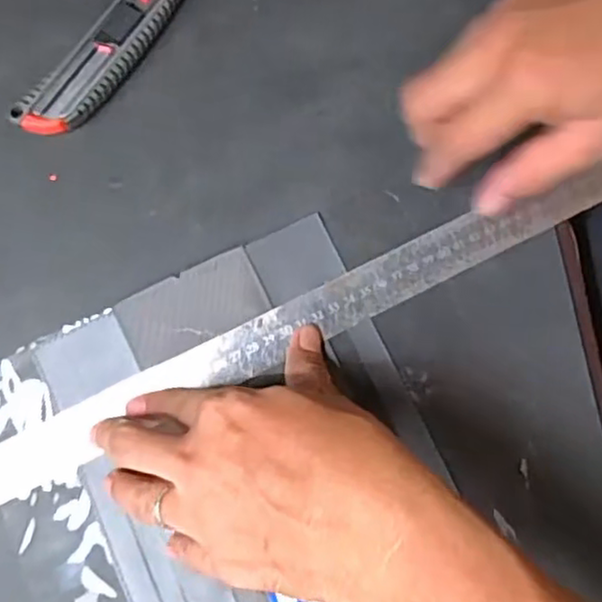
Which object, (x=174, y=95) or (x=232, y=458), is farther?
(x=174, y=95)

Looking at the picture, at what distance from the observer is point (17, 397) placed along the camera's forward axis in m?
0.37

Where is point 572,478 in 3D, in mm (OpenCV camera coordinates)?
(147, 93, 368)

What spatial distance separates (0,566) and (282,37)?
33.0cm

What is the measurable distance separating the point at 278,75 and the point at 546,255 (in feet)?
0.62

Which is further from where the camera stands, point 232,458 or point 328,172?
point 328,172

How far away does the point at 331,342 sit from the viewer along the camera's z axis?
370 millimetres

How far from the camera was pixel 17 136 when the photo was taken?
0.38m

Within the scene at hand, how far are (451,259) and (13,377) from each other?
0.820ft

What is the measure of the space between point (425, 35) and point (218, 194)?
0.16 meters

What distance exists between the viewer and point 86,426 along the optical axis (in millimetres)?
369

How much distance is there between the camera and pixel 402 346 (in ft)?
1.20

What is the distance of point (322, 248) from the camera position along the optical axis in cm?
37.3

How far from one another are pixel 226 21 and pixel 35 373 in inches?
9.17

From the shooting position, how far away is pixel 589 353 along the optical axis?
0.37m

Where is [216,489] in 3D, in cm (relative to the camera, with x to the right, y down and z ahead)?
(-3.4, 7.5, 28.1)

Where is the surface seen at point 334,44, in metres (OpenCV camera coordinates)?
(0.021, -0.157, 0.383)

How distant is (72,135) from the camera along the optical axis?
383 millimetres

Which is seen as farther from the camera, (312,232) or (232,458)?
(312,232)

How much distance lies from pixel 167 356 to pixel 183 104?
0.15 metres

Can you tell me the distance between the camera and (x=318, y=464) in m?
0.26
